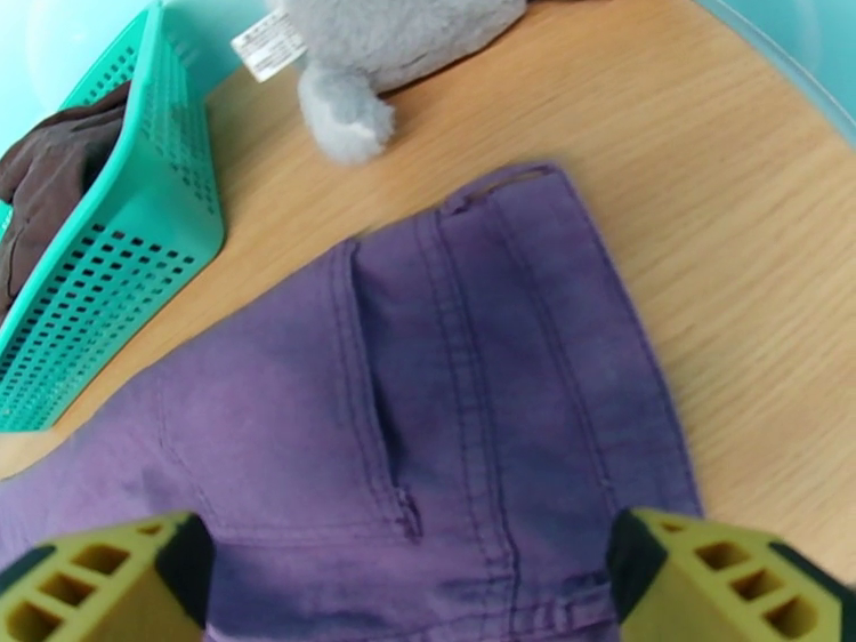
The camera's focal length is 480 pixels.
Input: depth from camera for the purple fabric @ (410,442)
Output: Close to 15.6 cm.
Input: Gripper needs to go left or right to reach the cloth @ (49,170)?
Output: Easy: left.
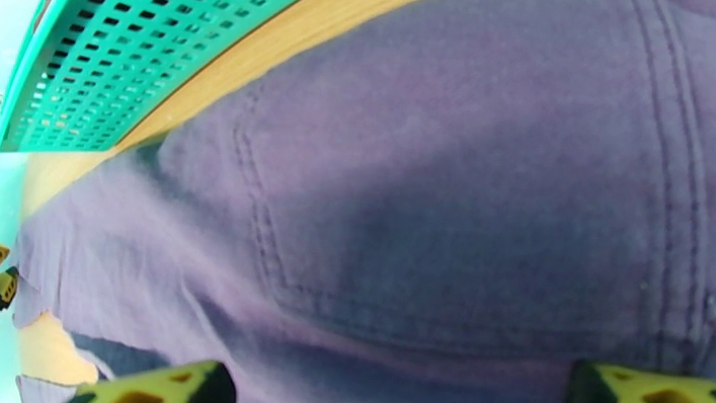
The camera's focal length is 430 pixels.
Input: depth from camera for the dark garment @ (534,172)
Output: Close to 11.6 cm.
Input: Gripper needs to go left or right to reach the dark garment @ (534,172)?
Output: Easy: right.
